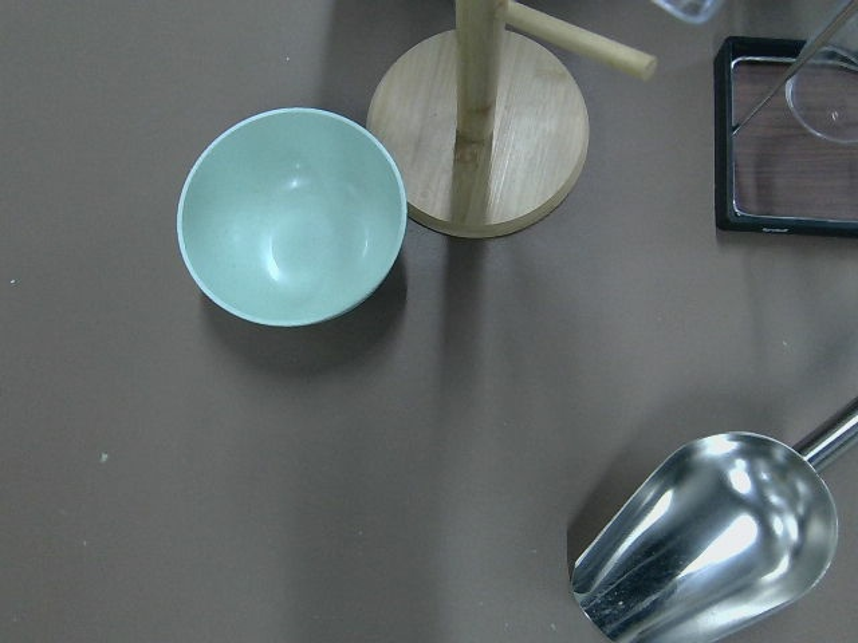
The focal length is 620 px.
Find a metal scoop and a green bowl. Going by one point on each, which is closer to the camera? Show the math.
Metal scoop: at (711, 533), depth ≈ 34.5 cm
Green bowl: at (292, 215), depth ≈ 41.1 cm
Compare the depths: 34.5 < 41.1
Closer to the camera: metal scoop
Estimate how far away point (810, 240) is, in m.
0.41
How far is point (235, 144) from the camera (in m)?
0.38
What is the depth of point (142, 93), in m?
0.45
